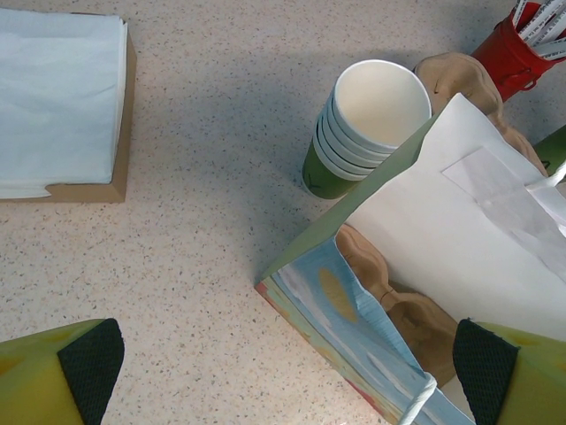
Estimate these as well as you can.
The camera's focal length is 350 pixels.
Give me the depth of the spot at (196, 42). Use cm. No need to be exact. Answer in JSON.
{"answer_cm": 48}

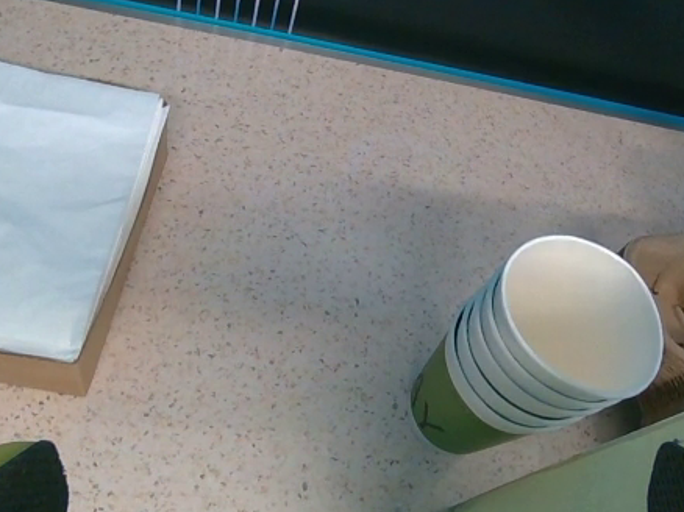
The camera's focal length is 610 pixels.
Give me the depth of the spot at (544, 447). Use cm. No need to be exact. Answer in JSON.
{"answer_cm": 44}

